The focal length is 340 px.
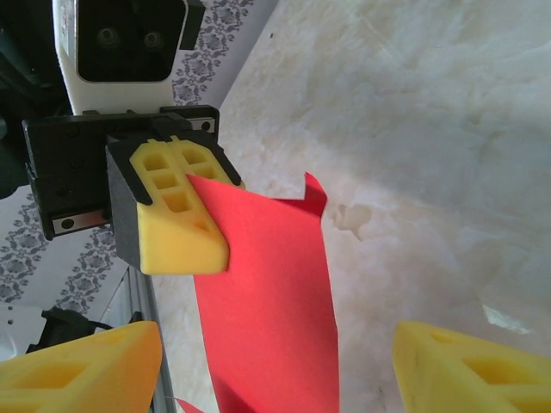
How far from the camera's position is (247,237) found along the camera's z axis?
4.47 inches

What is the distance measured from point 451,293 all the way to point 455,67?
0.171 m

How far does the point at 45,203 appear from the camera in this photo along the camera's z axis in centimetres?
14.8

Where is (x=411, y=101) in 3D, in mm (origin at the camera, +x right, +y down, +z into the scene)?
(110, -88, 273)

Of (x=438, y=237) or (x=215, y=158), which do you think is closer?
(x=215, y=158)

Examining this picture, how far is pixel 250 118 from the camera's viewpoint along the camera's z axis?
0.539m

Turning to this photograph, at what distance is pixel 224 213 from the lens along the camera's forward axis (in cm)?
12.1

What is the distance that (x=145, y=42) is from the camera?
0.433ft

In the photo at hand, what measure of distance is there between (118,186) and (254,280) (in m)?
0.064

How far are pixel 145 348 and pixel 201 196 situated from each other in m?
0.063

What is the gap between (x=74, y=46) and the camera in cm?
12.5

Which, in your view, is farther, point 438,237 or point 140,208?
point 438,237

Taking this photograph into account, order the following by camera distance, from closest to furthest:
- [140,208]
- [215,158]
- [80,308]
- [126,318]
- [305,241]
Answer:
[305,241]
[140,208]
[215,158]
[126,318]
[80,308]

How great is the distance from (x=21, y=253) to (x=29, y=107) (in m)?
0.596

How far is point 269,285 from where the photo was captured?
112mm

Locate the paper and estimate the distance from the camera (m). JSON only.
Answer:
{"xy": [267, 301], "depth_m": 0.115}

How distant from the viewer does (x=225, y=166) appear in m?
0.150

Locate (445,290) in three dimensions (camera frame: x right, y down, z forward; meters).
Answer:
(0.097, 0.046, 0.192)
